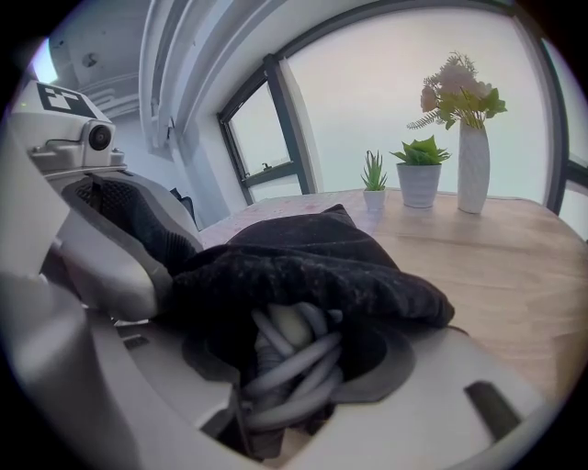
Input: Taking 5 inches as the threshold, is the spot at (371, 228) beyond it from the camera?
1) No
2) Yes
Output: 2
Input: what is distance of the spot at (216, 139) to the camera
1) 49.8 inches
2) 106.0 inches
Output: 1
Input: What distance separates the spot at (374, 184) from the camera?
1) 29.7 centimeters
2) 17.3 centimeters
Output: 1
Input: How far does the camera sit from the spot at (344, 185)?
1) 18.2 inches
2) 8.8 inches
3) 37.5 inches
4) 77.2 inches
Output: 3
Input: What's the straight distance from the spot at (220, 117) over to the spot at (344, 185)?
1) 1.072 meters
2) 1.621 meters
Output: 2
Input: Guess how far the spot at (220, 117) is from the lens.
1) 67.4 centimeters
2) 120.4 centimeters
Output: 2
